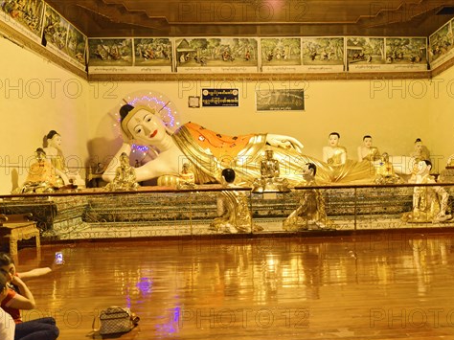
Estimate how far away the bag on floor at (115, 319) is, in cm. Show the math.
Endpoints: (98, 322), (139, 318)
Physical size ~ 24.2 cm
Size in the image = sqrt((139 - 98)**2 + (322 - 318)**2) = 41 px
Focal length ~ 450 px
Distance = focal length * physical size / size in the image = 450 * 24.2 / 41 = 265.6 cm
